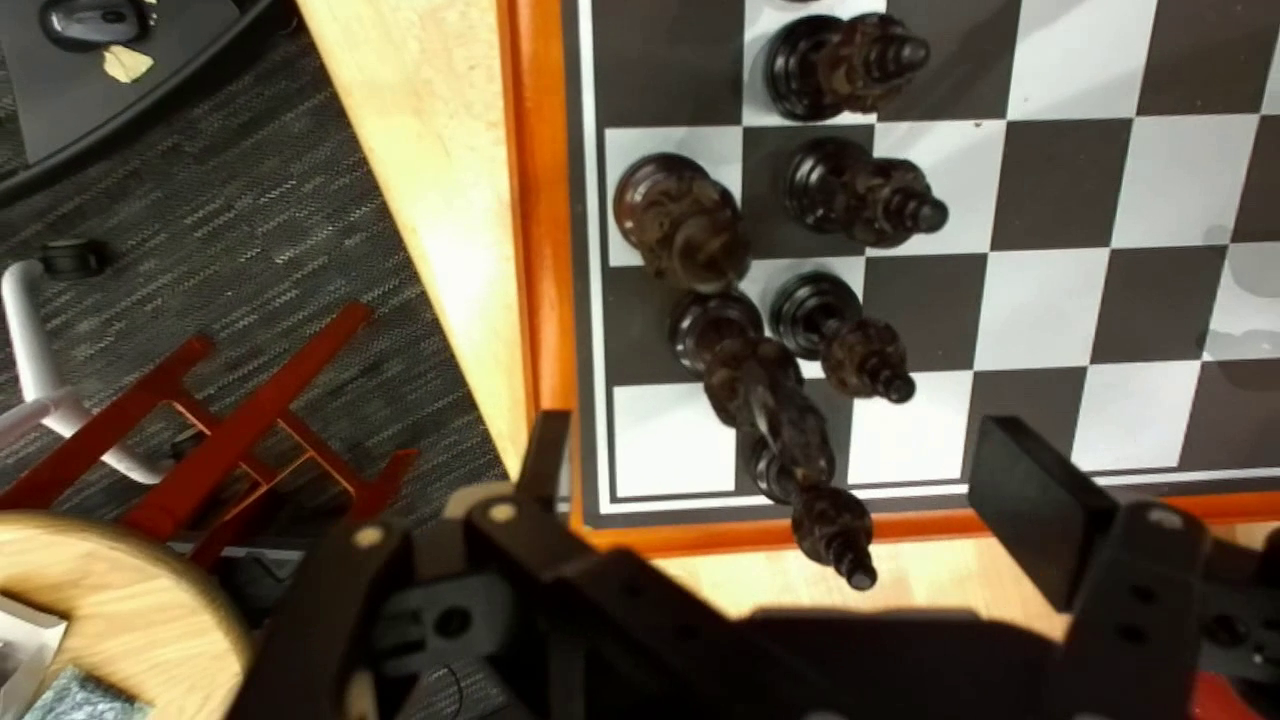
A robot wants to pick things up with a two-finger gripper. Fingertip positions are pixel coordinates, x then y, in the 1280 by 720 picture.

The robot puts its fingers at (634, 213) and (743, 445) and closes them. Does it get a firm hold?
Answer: No

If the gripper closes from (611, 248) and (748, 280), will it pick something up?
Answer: Yes

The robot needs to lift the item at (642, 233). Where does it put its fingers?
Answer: [[610, 294], [759, 157]]

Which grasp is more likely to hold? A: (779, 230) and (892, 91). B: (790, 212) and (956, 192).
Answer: B

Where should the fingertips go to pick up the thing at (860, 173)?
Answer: [[841, 285], [908, 109]]

